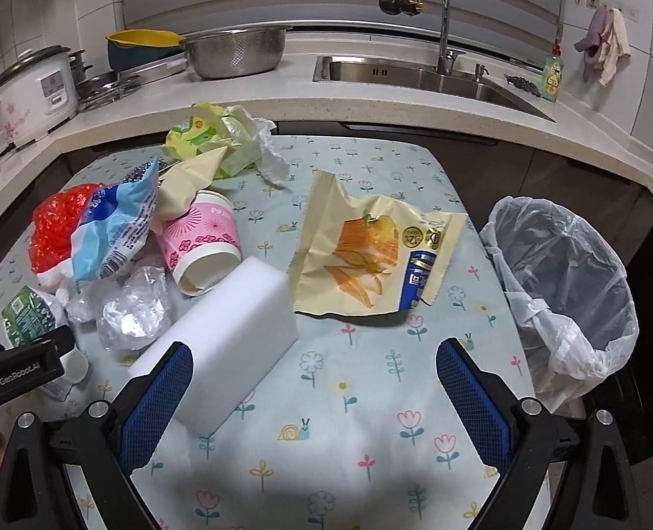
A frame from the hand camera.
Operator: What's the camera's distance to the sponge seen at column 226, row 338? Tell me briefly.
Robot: Close to 14.2 centimeters.
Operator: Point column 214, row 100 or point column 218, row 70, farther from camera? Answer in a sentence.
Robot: I'd go with point column 218, row 70.
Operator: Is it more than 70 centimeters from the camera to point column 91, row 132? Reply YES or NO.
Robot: NO
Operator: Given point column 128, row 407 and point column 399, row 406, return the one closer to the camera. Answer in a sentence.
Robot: Point column 128, row 407 is closer to the camera.
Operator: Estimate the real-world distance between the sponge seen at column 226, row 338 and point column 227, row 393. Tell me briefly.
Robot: approx 4.3 centimeters
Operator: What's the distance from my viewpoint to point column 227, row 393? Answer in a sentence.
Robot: That's 15.9 centimeters.
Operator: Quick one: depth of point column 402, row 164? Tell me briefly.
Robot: 40.3 centimeters from the camera.
